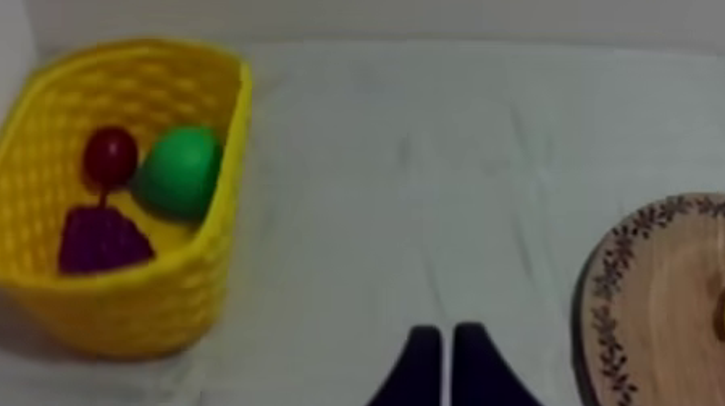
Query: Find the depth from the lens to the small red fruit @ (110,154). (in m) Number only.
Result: 0.473
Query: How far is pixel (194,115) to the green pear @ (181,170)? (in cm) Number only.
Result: 6.5
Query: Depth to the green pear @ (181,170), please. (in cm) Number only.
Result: 44.5
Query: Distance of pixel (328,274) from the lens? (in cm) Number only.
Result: 45.9
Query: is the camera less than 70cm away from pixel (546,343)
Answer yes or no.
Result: Yes
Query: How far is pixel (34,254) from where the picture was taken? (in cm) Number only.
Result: 41.9
